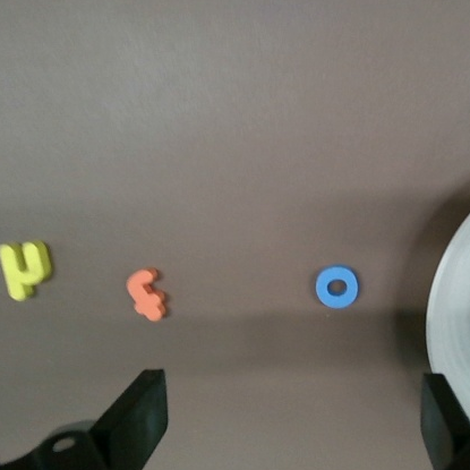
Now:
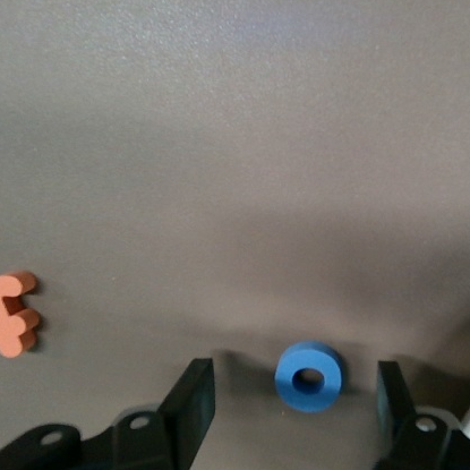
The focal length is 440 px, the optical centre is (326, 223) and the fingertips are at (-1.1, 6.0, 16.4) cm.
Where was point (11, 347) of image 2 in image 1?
[155, 314]
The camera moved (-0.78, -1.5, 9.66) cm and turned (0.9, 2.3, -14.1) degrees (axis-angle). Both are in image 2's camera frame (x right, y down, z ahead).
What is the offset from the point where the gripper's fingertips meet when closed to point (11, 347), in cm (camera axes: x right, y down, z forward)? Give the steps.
In image 1: (155, 314)
Lens distortion: small
Corrected for the turn = (155, 314) rotated by (-0.9, -2.3, 14.1) degrees = (116, 275)
Shift in x = 116 − 11 = 105 px
Pixels from centre = 116 − 326 = -210 px
Depth = (focal length × move right − pixels from centre × move ahead) / shift = (440 × (-0.78) − (-210) × 9.66) / 105 = (-343.2 − (-2028.6)) / 105 = 1685.4 / 105 = 16.1 cm
Right of the camera ≈ -11.7 cm
Down from the camera ≈ 4.6 cm
From the fingertips = (right, down, depth) − fingertips = (-11.7, 4.6, 16.1) − (-1.1, 6.0, 16.4) = (-10.6, -1.4, -0.3) cm
Between the fingers? no
